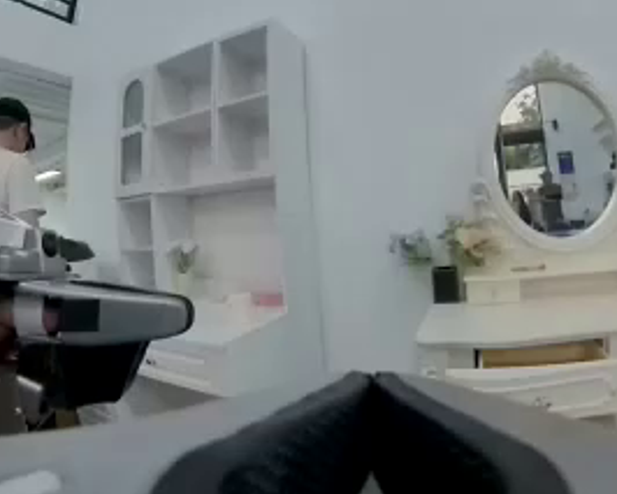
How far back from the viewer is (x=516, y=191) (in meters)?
1.138

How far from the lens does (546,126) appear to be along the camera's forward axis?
1.067 meters

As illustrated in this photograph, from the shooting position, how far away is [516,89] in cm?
105.6

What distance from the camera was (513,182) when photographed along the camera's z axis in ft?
3.740

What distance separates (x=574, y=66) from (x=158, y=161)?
6.163 ft

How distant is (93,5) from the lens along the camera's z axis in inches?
95.79

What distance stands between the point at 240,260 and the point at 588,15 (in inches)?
74.13

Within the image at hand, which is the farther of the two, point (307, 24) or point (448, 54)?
point (307, 24)

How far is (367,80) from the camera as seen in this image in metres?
1.381

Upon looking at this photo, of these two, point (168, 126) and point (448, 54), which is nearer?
point (448, 54)

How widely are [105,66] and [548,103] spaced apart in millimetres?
2798

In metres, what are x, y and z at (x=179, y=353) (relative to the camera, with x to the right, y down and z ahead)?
(-0.414, 0.342, 1.122)

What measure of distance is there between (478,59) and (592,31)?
0.481m

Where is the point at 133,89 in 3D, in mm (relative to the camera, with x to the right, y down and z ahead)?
(-988, -828, 1766)

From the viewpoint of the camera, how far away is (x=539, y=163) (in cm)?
109.4

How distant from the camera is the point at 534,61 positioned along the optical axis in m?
0.998

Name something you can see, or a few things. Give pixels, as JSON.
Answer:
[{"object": "mirror", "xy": [557, 149]}]

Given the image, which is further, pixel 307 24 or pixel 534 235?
pixel 307 24
